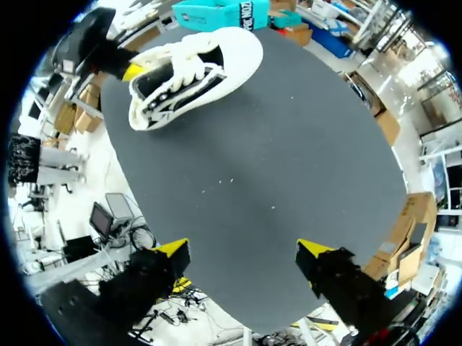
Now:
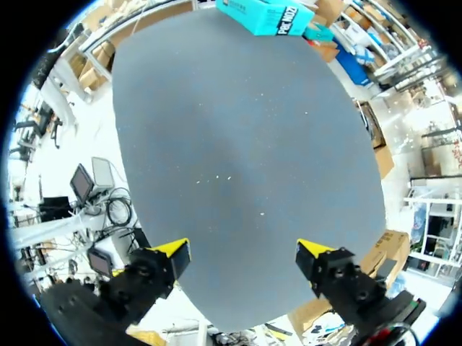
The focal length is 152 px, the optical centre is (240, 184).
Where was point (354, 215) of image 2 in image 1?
[371, 190]
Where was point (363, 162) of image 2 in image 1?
[367, 134]
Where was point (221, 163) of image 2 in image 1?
[222, 169]
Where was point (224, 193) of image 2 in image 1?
[232, 197]
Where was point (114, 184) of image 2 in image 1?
[133, 214]
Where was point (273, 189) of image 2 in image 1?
[279, 183]
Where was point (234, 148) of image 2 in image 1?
[232, 151]
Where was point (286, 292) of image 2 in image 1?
hidden
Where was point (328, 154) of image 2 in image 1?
[328, 134]
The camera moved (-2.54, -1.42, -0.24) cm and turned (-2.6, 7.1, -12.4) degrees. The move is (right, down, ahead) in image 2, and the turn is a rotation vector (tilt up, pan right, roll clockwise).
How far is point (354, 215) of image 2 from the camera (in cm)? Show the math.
Same point in image 1: (371, 190)
Lens distortion: too large to triangulate
Estimated depth ~ 33.5 cm
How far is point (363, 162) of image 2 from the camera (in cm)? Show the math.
Same point in image 1: (367, 134)
Lens distortion: too large to triangulate
Estimated depth ~ 34.4 cm
